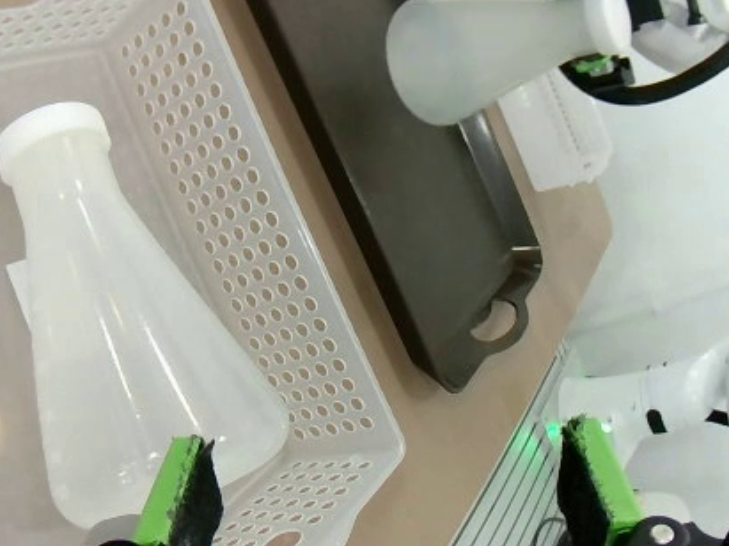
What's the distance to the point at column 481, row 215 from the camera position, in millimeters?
~651 mm
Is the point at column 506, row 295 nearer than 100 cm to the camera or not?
yes
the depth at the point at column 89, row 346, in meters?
~0.224 m
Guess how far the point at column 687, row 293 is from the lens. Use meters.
~1.704 m
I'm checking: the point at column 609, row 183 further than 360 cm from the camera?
no
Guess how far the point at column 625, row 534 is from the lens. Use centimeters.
~9.4 cm
